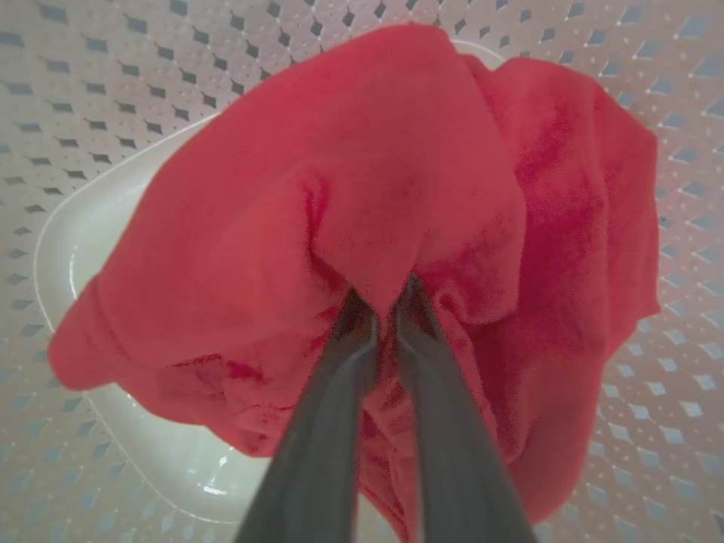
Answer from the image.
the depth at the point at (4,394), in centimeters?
about 15.1 cm

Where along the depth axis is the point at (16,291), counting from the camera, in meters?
about 0.162 m

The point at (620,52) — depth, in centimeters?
about 12.4 cm

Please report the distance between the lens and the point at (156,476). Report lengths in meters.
about 0.193 m

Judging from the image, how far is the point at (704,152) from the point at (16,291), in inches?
about 10.6 in

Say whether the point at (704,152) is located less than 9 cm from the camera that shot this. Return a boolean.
false

